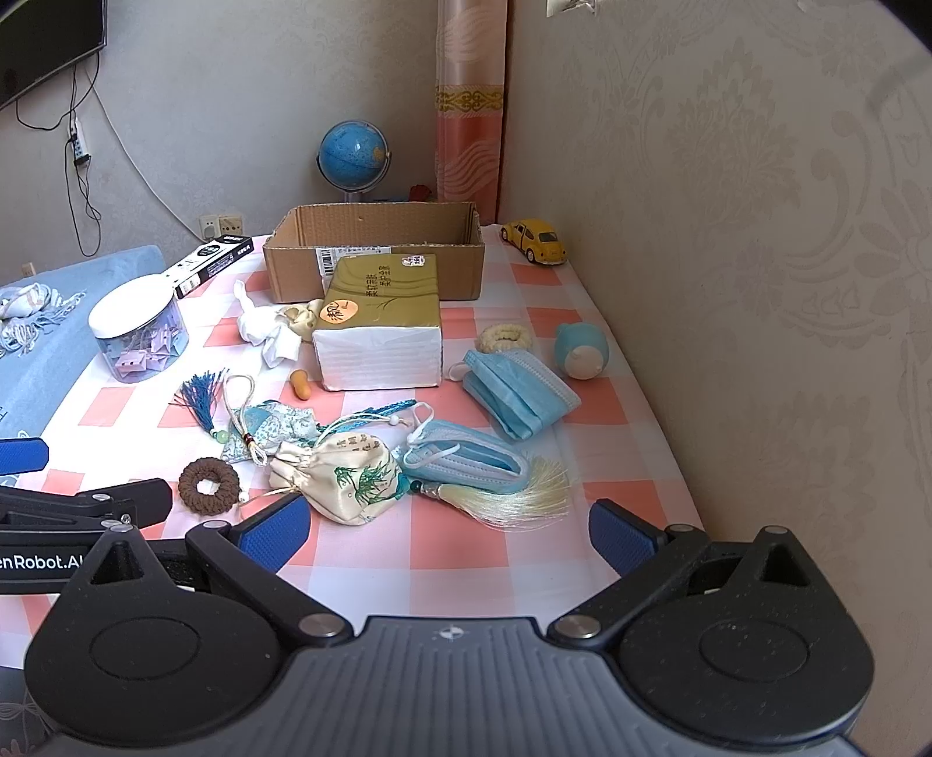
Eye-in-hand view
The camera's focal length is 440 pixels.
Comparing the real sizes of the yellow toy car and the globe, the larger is the globe.
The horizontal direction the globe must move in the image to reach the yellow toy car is right.
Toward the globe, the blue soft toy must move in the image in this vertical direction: up.
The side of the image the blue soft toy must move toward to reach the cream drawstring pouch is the left.
